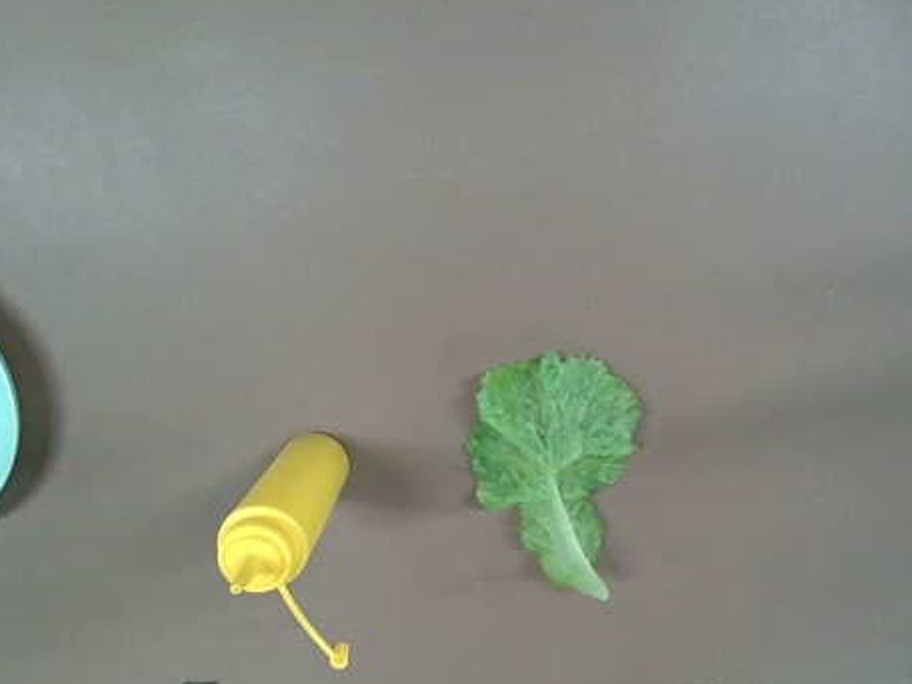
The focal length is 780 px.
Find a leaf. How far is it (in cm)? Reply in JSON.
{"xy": [553, 441], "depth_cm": 51.3}
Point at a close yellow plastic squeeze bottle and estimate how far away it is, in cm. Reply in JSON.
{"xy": [269, 537], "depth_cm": 38.1}
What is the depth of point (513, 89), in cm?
46.6
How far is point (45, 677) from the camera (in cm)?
58.3
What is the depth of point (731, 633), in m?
0.58
